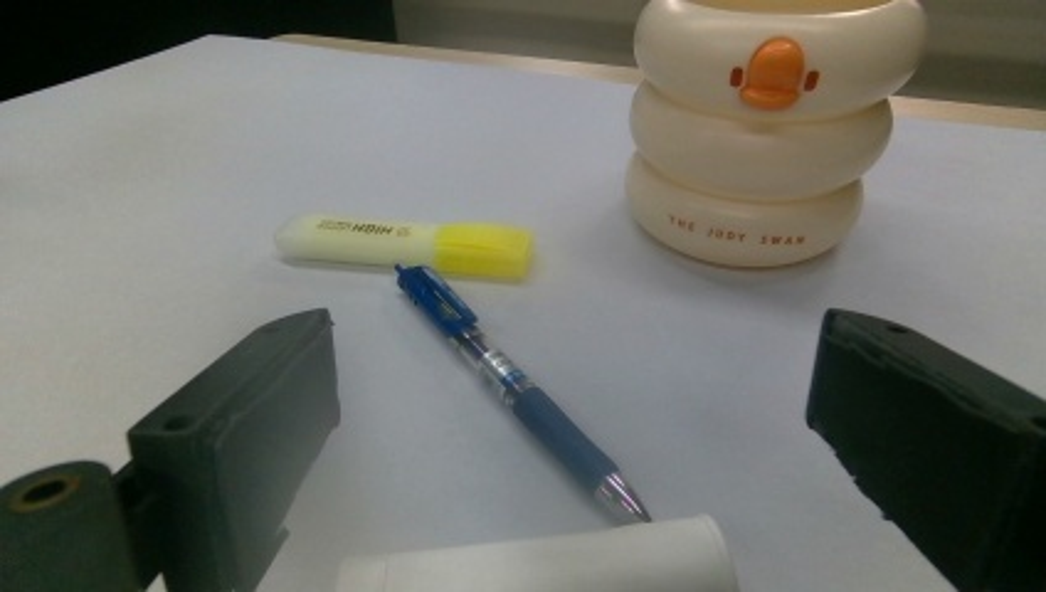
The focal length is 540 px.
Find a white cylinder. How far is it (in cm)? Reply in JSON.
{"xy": [543, 563], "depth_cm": 13.5}
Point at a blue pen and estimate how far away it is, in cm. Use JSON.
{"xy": [519, 390], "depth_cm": 17.3}
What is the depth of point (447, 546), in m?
0.14
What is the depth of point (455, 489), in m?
0.16
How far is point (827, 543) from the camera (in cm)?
14.0
